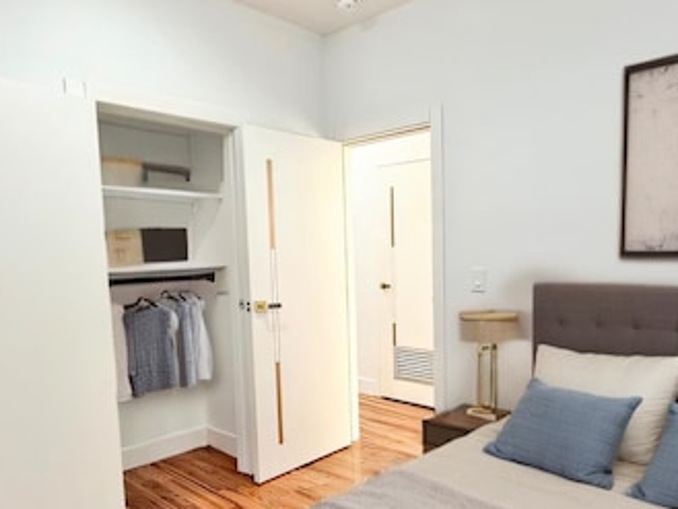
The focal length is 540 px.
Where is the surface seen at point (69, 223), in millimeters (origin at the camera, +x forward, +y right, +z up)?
(2486, -1138, 116)

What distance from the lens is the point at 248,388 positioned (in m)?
3.19

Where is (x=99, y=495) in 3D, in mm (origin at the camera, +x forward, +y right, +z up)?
(2545, -1084, -1129)

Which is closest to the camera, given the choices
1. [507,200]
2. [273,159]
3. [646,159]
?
[646,159]

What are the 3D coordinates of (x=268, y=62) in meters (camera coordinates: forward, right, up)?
(3.41, -0.39, 1.13)

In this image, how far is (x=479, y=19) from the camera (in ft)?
9.20

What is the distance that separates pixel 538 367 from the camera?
7.35 feet

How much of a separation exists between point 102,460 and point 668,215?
2.75 m

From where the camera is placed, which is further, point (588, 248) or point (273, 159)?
point (273, 159)

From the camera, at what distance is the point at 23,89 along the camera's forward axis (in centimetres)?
236

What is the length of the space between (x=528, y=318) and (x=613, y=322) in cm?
49

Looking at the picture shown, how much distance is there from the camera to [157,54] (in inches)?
116

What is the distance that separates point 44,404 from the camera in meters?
2.38

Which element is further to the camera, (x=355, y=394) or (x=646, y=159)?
(x=355, y=394)

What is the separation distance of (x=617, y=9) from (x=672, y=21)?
0.82 feet

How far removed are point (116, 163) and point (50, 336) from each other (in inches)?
44.6

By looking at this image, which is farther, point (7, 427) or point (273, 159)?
point (273, 159)

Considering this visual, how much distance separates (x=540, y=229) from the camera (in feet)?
8.43

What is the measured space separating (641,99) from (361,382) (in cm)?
351

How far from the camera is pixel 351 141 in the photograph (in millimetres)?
3561

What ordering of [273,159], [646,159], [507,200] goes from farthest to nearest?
1. [273,159]
2. [507,200]
3. [646,159]

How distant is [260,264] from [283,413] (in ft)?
2.98

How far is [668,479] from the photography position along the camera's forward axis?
147cm
